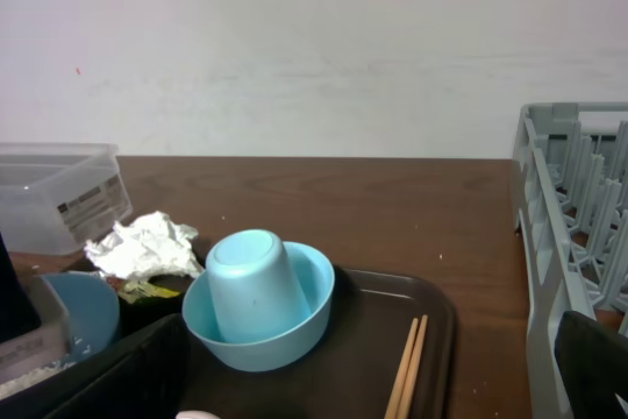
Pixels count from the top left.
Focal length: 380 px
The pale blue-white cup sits 267 millimetres from the camera.
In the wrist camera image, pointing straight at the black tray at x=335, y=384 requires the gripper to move down.
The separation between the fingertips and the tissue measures 372 millimetres.
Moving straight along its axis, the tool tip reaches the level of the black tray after 124 millimetres.
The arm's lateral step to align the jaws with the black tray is 22 millimetres left.
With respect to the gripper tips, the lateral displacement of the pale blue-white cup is 75 millimetres left.
